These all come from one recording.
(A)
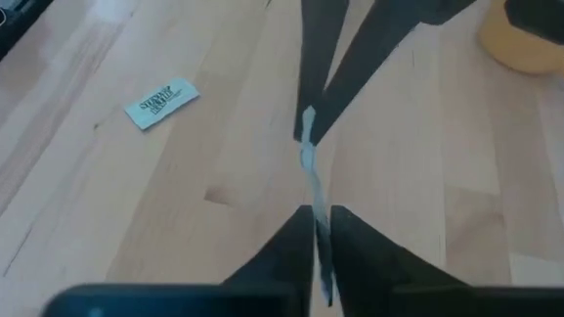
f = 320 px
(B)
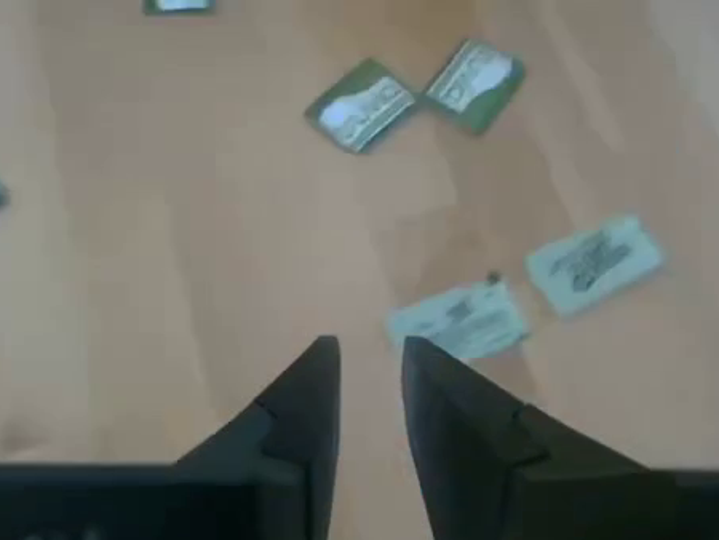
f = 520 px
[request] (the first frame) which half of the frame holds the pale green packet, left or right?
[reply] left
